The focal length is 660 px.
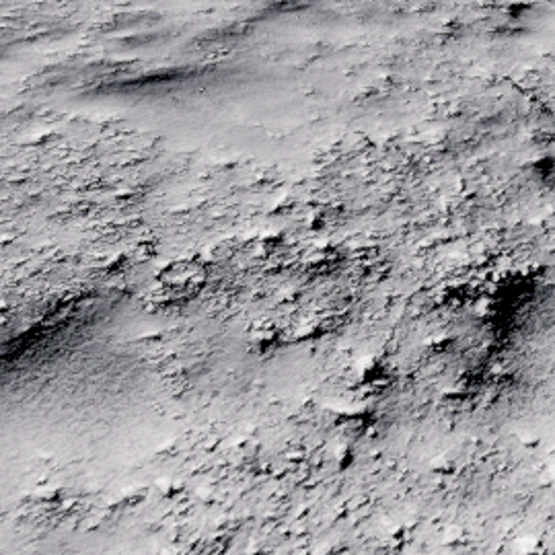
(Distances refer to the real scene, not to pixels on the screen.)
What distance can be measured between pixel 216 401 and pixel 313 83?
295cm

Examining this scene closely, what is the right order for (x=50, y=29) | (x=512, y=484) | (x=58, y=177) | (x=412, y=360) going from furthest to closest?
(x=50, y=29)
(x=58, y=177)
(x=412, y=360)
(x=512, y=484)

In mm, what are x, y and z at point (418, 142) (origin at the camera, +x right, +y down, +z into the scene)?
(956, -896, 4341)

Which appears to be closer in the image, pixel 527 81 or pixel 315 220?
pixel 315 220

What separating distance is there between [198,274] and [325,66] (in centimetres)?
248

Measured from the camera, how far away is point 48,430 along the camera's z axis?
2.79 meters

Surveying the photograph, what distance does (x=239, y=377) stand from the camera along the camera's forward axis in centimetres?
293

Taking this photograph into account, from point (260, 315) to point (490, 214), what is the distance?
1529mm

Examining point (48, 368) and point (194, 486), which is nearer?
point (194, 486)

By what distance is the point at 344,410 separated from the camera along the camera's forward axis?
276 cm

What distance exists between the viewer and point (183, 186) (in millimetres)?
4035

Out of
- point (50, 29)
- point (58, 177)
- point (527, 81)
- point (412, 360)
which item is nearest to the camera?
point (412, 360)

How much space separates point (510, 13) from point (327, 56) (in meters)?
2.08

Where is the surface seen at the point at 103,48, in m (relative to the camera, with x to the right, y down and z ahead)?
(-1.24, -1.71, 5.45)

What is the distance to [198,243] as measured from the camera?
3.64 meters

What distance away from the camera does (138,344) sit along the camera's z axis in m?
3.11

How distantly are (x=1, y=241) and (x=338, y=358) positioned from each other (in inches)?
73.6

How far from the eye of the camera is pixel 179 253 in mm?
3585

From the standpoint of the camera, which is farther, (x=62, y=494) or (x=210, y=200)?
(x=210, y=200)

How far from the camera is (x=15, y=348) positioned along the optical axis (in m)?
3.13

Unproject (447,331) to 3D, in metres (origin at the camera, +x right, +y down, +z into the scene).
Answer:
(0.82, 0.26, 3.07)

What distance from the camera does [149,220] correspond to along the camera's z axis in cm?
380

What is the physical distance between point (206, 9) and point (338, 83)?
5.54 feet
